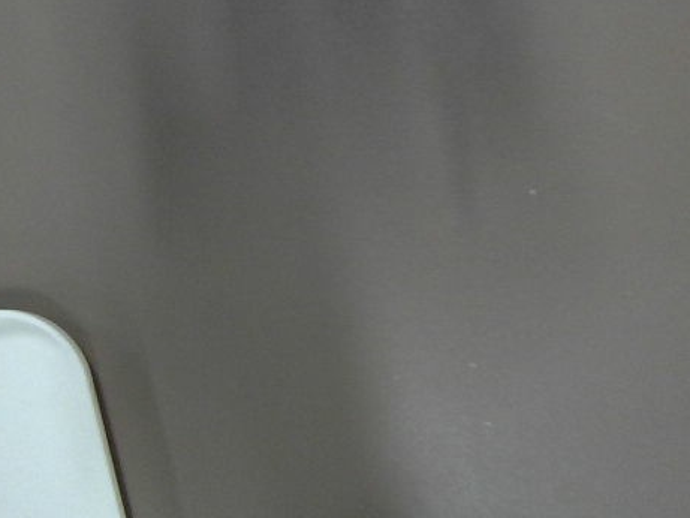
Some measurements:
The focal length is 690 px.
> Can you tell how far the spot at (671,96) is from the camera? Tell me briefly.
In this image, the depth of the spot at (671,96) is roughly 27.2 cm.
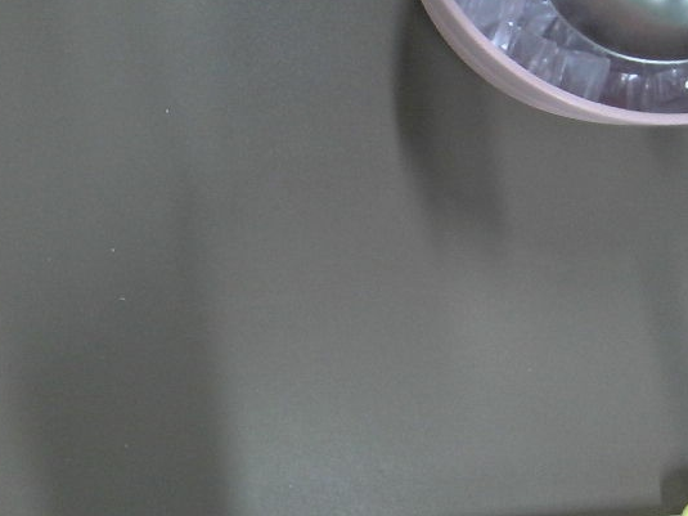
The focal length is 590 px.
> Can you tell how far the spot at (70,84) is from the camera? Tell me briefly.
In this image, the depth of the spot at (70,84) is roughly 29.6 cm.
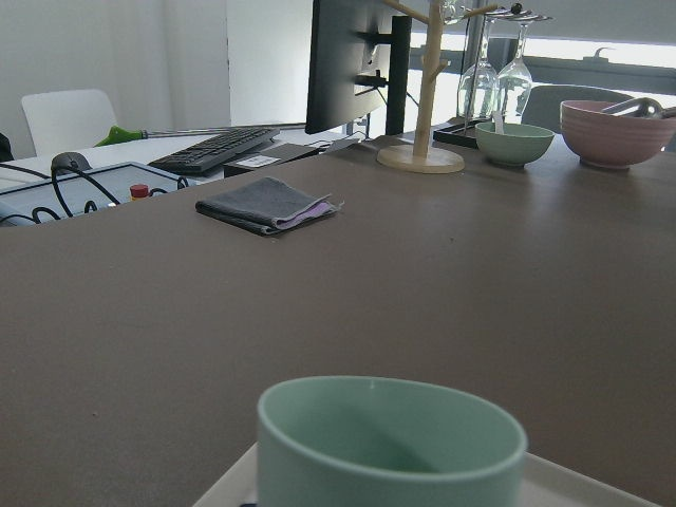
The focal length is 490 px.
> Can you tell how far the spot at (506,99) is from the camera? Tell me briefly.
In this image, the depth of the spot at (506,99) is roughly 107.9 cm.
